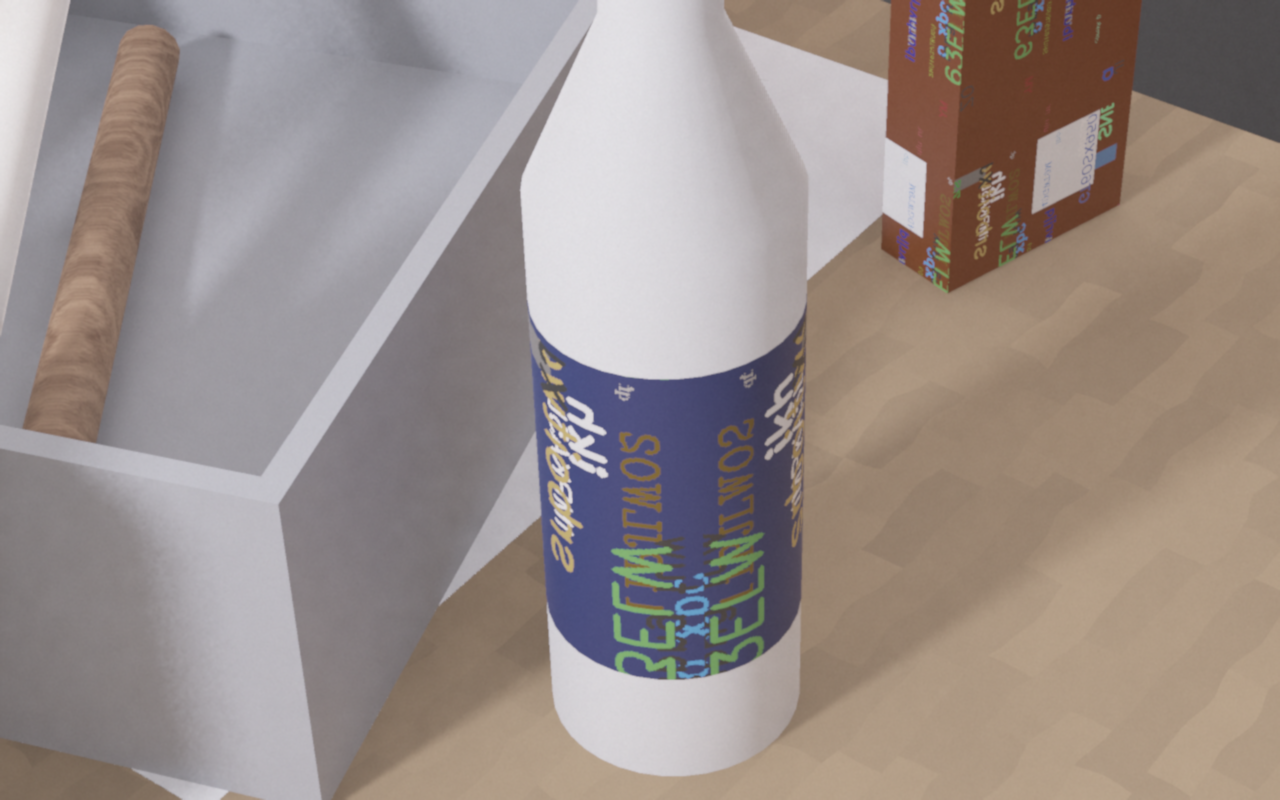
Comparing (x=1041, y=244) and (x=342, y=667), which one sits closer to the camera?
(x=342, y=667)

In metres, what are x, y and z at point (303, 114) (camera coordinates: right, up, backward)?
(-0.136, 0.116, -1.064)

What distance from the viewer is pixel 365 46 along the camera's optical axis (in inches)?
42.98

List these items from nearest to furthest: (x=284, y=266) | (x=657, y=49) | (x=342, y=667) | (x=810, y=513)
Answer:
(x=657, y=49), (x=342, y=667), (x=810, y=513), (x=284, y=266)

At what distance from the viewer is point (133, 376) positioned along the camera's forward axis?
93.2 centimetres

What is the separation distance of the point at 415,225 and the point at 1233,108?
1482 millimetres

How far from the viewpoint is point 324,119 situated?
106.1 centimetres

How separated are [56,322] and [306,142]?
0.543 feet

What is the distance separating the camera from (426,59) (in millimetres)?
1086

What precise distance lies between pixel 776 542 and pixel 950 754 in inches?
3.77

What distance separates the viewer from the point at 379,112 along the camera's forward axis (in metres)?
1.064

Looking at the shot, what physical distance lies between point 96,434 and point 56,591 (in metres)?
0.146

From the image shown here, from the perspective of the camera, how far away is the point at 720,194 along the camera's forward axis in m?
0.661

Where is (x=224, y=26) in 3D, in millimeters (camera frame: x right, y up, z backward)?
(-175, 158, -1109)

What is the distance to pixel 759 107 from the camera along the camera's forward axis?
66.9 centimetres

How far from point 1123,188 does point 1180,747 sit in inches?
11.68

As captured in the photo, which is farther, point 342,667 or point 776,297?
point 342,667

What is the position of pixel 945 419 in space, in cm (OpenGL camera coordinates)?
(10.5, -0.7, -90.7)

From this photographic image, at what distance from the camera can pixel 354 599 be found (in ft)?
2.509

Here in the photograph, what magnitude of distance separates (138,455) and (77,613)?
0.064m

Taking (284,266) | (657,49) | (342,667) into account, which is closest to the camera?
(657,49)

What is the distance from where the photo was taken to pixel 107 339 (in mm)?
918
